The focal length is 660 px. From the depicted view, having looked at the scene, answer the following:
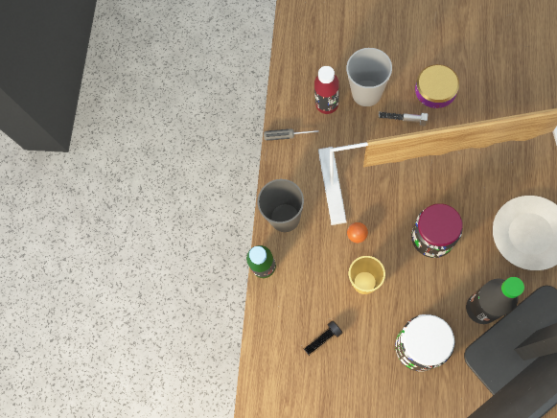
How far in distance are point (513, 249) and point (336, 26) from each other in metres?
0.597

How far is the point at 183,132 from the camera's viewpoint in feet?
6.935

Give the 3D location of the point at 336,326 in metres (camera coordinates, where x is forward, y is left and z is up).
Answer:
(1.210, -0.106, -0.216)

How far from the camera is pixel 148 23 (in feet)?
7.355

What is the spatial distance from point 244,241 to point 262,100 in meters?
0.468

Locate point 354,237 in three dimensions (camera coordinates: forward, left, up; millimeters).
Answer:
(1253, -144, -54)

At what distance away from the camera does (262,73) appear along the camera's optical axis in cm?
215.1

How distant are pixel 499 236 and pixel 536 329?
0.182 m

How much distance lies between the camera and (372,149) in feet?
3.750

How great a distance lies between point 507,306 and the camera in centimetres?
106.5

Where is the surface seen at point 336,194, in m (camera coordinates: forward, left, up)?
(1.303, -0.114, 0.029)

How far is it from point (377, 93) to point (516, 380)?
0.587 metres

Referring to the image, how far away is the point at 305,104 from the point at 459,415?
67.8 centimetres

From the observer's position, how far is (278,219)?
1.307 m

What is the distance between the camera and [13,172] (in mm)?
2125

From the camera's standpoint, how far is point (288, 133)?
1.340m

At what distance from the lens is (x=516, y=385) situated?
101.5 cm

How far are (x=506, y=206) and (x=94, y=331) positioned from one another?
4.120ft
